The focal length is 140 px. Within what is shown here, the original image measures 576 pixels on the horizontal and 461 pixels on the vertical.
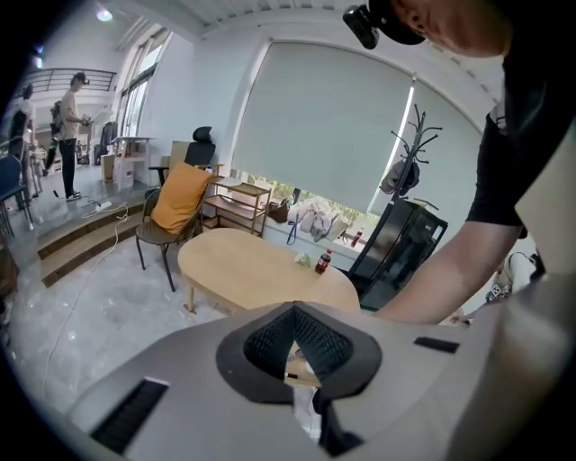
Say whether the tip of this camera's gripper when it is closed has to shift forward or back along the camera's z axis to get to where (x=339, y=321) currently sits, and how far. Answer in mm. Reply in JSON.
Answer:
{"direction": "back", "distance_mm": 39}

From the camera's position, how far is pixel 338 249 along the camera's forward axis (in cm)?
144.3

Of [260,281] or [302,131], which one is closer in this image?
[260,281]

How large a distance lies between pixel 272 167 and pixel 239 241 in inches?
41.37

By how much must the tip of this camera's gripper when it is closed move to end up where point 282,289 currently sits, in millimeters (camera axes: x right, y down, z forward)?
(-48, 214, 493)

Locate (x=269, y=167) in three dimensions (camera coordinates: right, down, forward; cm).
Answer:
(-24.8, -74.8, 149.2)

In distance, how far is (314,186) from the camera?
145.6 centimetres

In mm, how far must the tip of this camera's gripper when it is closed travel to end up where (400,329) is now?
78

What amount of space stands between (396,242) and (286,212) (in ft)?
3.468

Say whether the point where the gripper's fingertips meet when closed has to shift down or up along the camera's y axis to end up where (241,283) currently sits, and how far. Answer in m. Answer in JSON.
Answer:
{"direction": "down", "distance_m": 0.174}

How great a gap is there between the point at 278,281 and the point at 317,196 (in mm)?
1217

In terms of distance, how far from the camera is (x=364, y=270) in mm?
1127

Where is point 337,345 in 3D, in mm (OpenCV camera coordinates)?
(25, 60, 57)

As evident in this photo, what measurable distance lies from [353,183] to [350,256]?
80.1 centimetres

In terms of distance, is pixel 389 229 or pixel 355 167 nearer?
pixel 389 229

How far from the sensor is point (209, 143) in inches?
46.66

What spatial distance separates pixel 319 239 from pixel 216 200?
1.174 m

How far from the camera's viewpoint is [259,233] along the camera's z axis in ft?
4.904

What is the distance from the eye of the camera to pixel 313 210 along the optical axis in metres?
1.369

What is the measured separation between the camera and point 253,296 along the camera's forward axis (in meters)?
0.521

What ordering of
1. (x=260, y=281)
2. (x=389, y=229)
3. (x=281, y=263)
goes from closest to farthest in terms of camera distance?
(x=260, y=281), (x=281, y=263), (x=389, y=229)

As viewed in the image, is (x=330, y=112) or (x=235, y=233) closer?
(x=235, y=233)

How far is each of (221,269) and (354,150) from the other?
1.547 meters

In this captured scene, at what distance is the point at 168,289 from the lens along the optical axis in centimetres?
76.7

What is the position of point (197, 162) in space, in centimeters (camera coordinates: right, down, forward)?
(-100.4, -74.9, 120.5)

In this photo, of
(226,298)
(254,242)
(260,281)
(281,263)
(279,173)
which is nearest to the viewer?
(226,298)

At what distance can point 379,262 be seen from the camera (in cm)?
104.3
